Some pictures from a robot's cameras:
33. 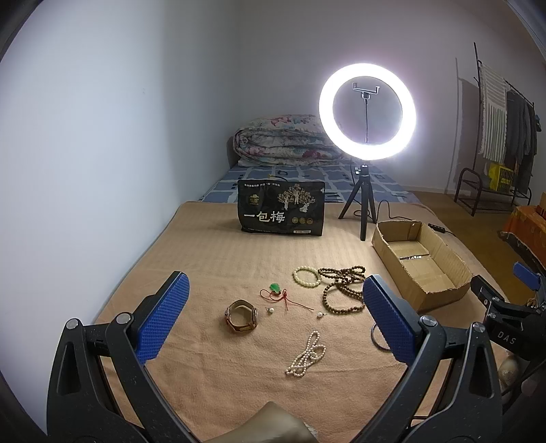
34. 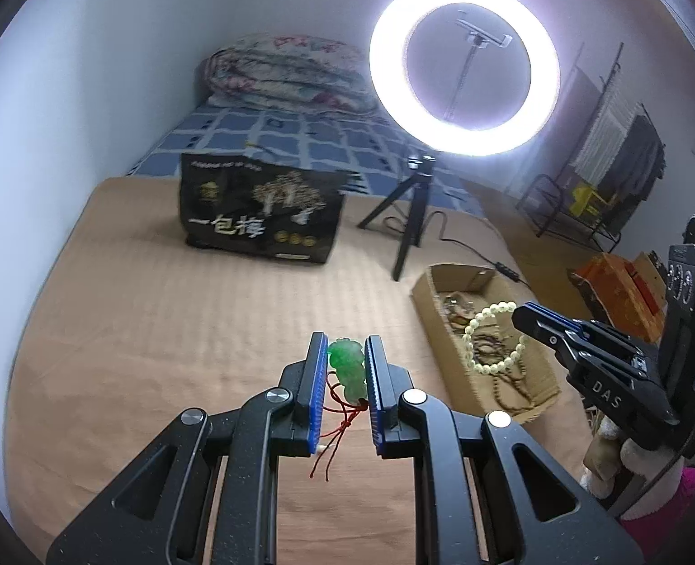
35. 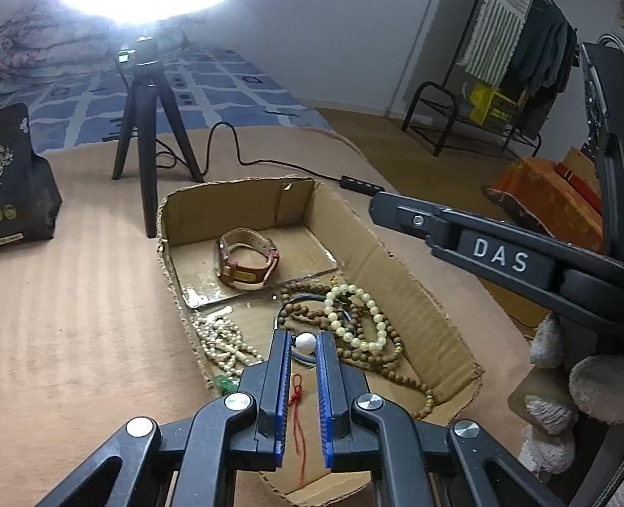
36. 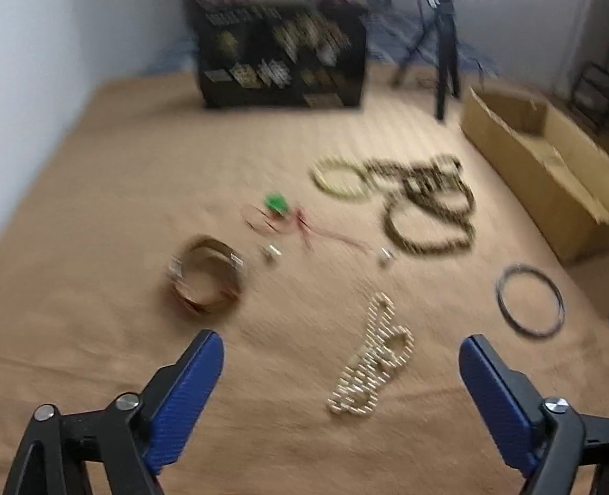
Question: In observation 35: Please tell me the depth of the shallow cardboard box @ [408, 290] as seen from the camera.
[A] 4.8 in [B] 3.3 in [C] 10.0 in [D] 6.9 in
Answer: C

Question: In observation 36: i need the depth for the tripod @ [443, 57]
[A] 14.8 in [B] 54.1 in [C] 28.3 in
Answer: A

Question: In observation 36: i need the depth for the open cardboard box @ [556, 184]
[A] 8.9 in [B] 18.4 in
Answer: A

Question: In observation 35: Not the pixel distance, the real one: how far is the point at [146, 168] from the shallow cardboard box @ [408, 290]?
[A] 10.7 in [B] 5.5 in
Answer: A

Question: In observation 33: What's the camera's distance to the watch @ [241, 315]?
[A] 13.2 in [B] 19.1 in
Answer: A

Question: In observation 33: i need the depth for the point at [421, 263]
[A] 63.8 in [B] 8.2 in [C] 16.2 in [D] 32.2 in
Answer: C

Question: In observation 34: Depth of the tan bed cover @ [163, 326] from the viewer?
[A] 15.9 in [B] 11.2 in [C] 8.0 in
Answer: B

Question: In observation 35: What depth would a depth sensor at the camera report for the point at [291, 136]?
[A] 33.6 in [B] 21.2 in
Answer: B

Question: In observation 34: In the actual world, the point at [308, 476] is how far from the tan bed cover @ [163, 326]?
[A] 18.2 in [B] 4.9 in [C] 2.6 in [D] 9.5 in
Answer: D

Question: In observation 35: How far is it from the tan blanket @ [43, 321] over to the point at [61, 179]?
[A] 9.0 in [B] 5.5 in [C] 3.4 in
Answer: A

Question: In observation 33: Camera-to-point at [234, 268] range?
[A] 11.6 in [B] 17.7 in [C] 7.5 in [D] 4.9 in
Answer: B

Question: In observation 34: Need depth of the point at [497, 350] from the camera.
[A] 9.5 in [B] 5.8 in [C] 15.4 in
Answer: C

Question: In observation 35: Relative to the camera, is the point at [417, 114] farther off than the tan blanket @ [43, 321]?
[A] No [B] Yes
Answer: B

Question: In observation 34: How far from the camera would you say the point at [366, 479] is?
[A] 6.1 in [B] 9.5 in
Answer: B

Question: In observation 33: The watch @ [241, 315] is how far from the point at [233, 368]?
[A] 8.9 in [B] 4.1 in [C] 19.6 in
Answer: B

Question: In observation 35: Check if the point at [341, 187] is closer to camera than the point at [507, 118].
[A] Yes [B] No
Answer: A

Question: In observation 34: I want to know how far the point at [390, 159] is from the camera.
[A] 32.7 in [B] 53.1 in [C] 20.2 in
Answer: A

